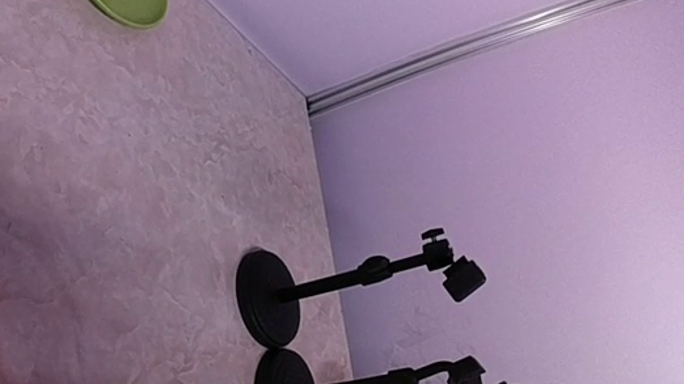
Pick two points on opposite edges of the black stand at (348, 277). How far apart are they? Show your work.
Real size ≈ 22.2 cm
Edge pixels: (239, 306), (452, 251)
Size in pixels = √((452 - 239)² + (306 - 251)²) = 220 px
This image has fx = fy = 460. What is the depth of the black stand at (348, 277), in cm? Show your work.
Depth = focal length · real size / size in pixels = 460 · 22.2 / 220 = 46.4 cm
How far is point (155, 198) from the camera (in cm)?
39.9
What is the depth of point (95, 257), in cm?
31.5
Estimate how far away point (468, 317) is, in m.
0.695
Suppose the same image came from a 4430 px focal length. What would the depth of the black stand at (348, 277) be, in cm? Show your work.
Depth = focal length · real size / size in pixels = 4430 · 22.2 / 220 = 447.0 cm
